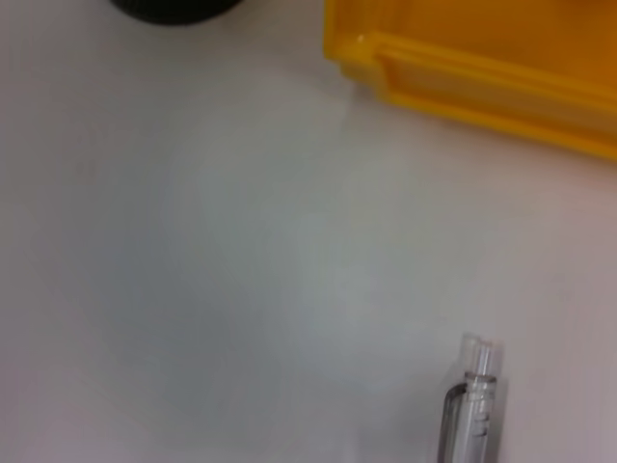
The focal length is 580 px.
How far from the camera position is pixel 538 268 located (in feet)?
0.682

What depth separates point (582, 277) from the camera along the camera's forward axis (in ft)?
0.676

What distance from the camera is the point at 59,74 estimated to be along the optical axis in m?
0.235

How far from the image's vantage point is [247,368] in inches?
8.52

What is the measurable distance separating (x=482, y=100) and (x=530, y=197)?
4.4 cm

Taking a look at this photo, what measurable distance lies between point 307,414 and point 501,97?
127 mm

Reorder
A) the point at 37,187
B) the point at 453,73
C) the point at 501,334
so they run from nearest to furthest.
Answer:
the point at 453,73
the point at 501,334
the point at 37,187

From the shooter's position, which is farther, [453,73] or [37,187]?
[37,187]

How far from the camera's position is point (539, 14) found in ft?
0.701

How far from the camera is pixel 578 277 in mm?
206

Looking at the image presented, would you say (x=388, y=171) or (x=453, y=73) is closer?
(x=453, y=73)

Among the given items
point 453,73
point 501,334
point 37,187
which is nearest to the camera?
point 453,73

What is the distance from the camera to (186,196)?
8.85 inches

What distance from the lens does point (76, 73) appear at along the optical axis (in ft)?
0.768

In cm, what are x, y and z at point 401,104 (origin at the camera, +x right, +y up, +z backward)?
(3.0, 4.4, -20.0)

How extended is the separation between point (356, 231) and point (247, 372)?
66 mm

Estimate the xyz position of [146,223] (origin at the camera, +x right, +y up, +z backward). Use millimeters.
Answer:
(-65, 4, -226)

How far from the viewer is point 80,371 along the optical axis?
0.733ft

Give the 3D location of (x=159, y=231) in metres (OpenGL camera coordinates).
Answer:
(-0.060, 0.000, -0.225)

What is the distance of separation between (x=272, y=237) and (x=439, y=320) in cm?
6.8

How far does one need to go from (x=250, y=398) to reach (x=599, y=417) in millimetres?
122

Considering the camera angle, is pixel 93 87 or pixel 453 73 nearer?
pixel 453 73
